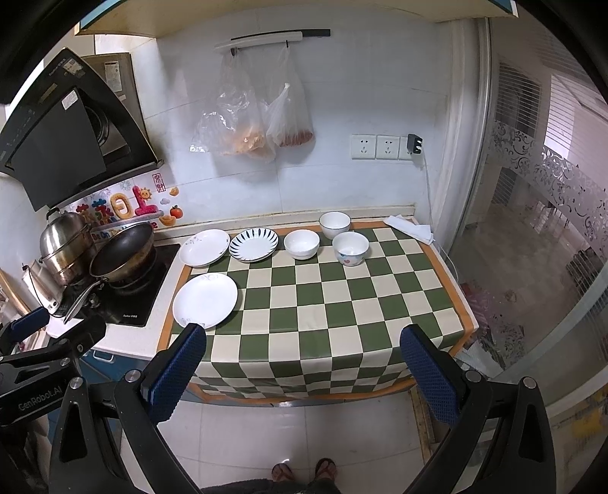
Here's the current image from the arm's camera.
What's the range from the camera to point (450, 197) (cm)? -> Close to 68.9 cm.
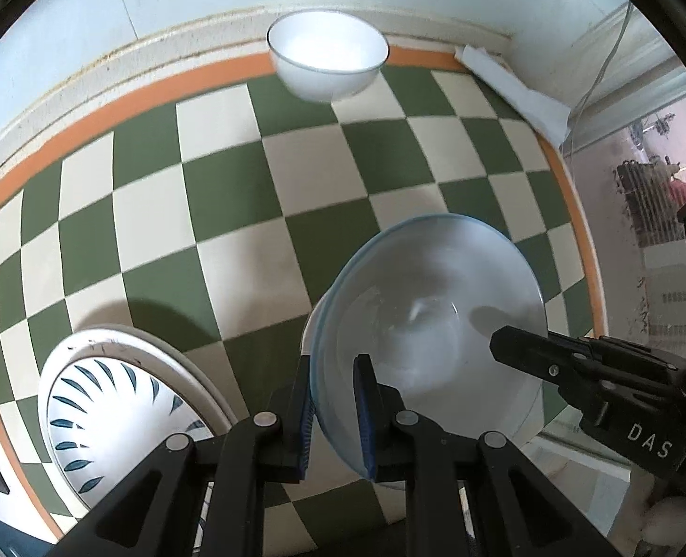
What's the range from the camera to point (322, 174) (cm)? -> Close to 23.5 cm.
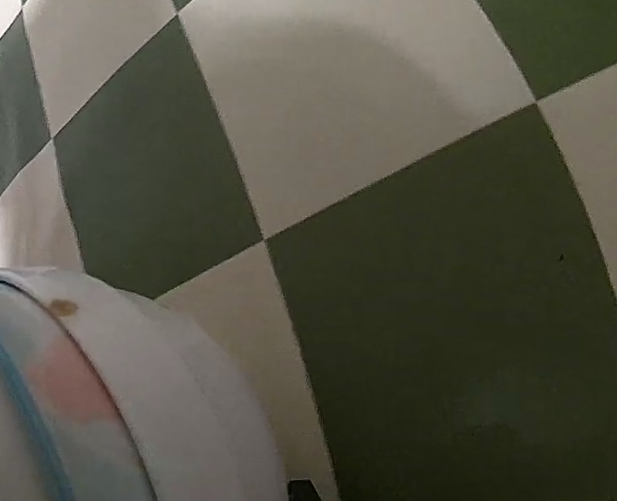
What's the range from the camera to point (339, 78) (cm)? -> Close to 12.8 cm.
